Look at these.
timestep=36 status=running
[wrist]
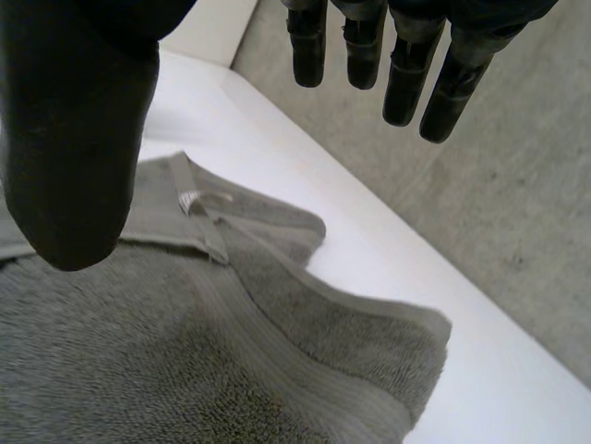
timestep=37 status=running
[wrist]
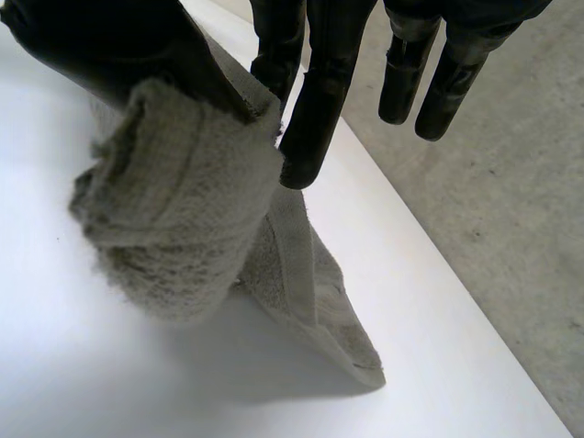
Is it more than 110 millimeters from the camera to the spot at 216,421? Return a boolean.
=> true
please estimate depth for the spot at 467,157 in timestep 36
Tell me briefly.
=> Close to 592 millimeters.
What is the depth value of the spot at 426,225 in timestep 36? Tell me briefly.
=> Its depth is about 644 millimeters.
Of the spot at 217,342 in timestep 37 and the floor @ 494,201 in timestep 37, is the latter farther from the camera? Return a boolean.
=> true
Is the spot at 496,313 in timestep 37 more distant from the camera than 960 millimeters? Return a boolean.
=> false
